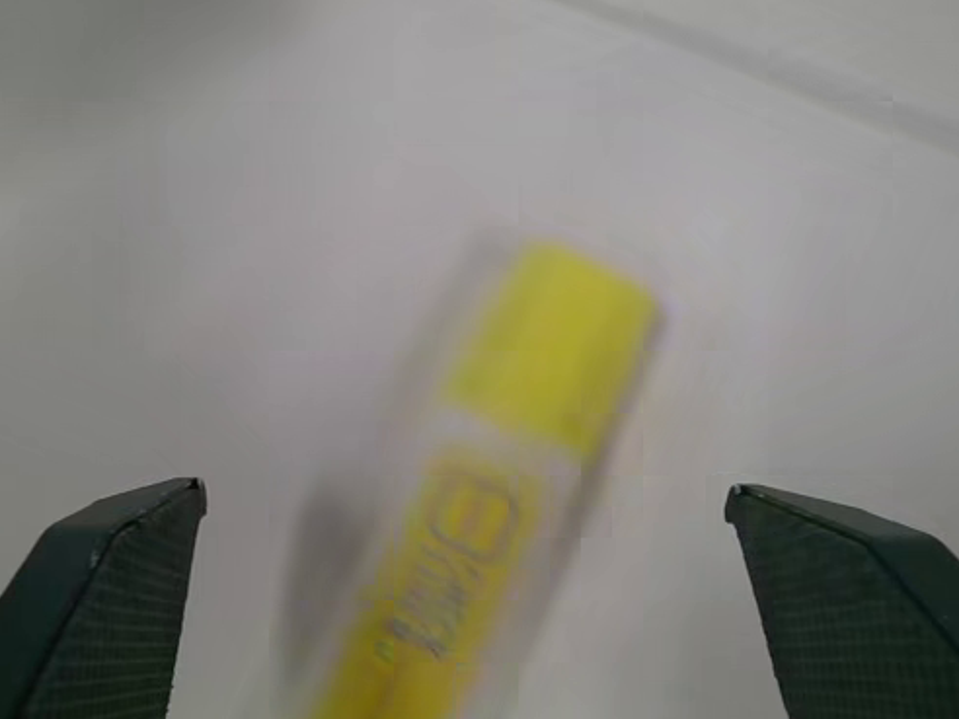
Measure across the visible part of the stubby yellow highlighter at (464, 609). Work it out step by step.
True size: about 2.7 cm
Edge pixels: (361, 564), (523, 636)
Apparent size = sqrt((523 - 361)^2 + (636 - 564)^2) = 177 px
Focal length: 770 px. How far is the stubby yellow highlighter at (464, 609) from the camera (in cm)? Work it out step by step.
Depth = focal length * true size / apparent size = 770 * 2.7 / 177 = 11.7 cm
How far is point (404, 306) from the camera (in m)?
0.14
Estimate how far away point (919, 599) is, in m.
0.07
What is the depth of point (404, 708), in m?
0.12
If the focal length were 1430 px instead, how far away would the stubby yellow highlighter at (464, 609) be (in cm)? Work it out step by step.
Depth = focal length * true size / apparent size = 1430 * 2.7 / 177 = 21.8 cm
